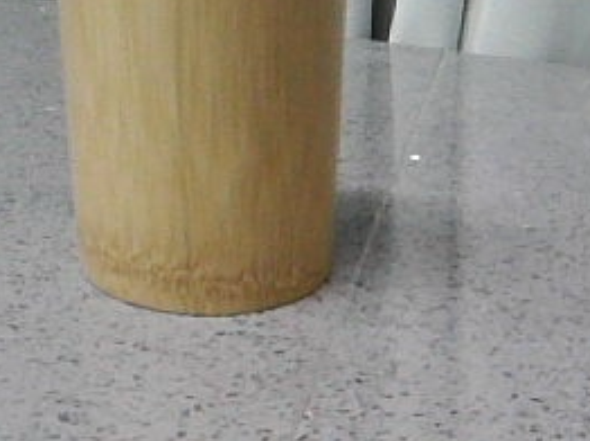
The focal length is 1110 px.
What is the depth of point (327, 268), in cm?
35.1
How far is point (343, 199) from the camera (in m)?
0.417
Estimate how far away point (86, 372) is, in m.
0.290
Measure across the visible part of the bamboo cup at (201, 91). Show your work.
Actual span ≈ 7.5 cm
Edges: (68, 91), (338, 91)
Apparent span = 338 - 68 = 270 px
